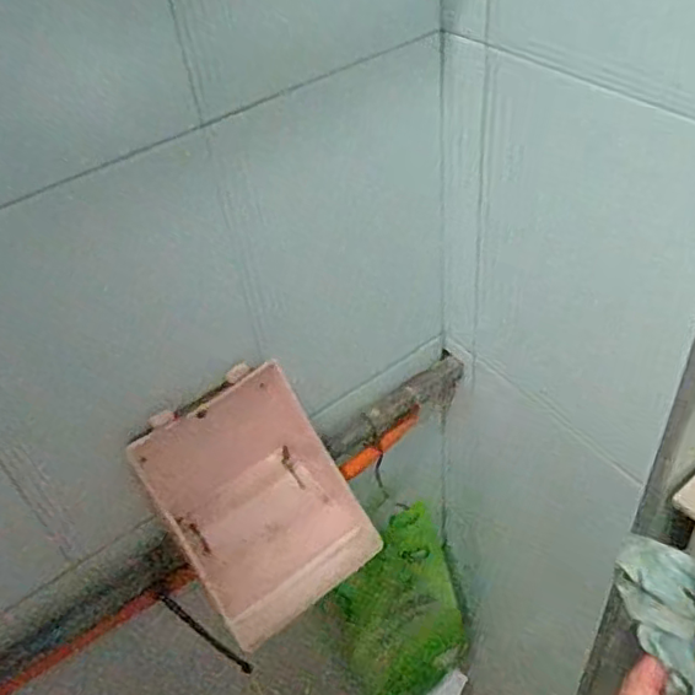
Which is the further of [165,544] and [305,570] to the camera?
[165,544]

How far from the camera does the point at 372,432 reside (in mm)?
700

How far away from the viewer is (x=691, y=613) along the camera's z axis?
0.334 meters

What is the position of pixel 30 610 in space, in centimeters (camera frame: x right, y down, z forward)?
(-24.7, 20.5, 55.1)

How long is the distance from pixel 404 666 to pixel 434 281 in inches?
21.53

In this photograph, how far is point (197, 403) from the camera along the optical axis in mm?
550

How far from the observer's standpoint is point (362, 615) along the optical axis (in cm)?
84.5

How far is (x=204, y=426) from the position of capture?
0.570 metres

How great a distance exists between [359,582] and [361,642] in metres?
0.105

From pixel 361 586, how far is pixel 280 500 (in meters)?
0.255

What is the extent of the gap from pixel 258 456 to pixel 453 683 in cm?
63.3

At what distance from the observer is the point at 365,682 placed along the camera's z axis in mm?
902

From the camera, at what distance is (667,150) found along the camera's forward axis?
76.8 cm

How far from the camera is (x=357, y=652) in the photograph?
872 mm

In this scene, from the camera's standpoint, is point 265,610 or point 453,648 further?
point 453,648

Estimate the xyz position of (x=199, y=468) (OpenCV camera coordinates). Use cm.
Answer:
(-12.4, 10.1, 59.3)

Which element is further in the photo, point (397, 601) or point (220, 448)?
point (397, 601)

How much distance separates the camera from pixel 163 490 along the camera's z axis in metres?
0.573

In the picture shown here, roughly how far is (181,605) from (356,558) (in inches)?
7.21

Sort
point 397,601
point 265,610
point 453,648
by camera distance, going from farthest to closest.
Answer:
1. point 453,648
2. point 397,601
3. point 265,610

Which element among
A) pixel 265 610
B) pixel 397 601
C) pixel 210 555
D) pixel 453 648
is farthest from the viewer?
pixel 453 648

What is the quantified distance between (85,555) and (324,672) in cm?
40.3

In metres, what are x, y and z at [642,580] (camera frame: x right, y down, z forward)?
(0.147, 0.116, 0.351)
